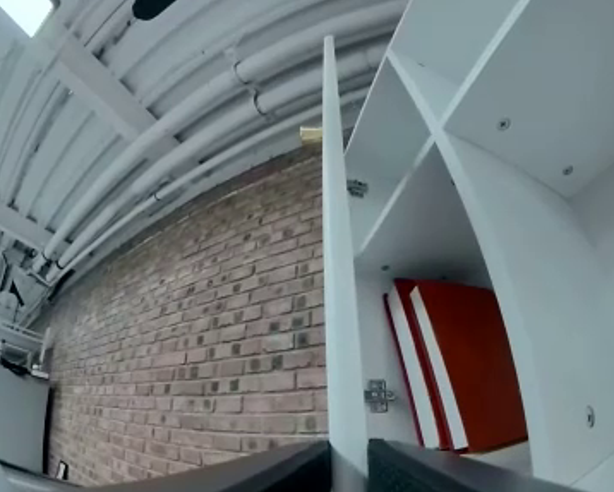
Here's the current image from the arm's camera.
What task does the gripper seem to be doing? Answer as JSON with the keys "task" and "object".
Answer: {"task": "opening or closing", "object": "white cabinet door"}
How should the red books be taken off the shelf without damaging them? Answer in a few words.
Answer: Grip firmly by the covers, slide out gently.
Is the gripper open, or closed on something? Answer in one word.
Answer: Closed
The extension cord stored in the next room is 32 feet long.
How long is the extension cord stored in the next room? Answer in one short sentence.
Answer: The extension cord is 32 feet long.
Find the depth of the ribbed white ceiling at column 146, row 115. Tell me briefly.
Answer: 147 centimetres, roughly.
